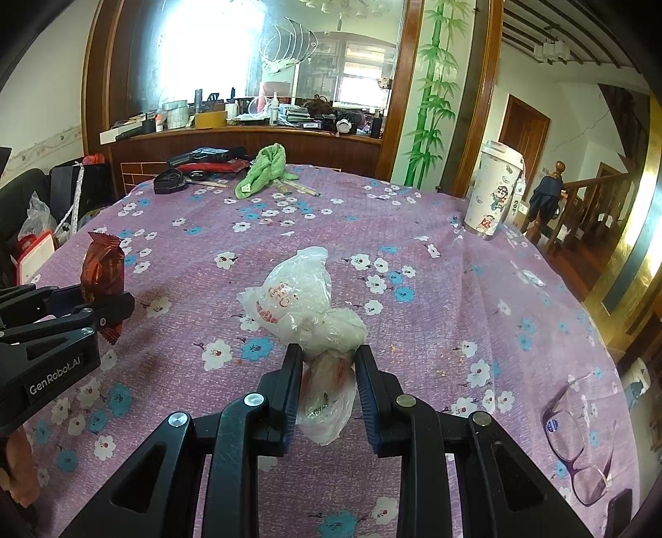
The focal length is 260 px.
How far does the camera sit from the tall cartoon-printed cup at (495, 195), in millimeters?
Around 365 mm.
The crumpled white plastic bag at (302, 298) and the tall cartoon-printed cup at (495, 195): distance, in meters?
Roughly 0.436 m in a straight line.
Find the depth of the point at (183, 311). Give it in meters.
I'd estimate 0.198 m.
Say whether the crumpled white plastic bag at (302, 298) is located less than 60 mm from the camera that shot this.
No
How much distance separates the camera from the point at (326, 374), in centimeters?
Its depth is about 10.3 cm.
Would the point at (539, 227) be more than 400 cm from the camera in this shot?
No
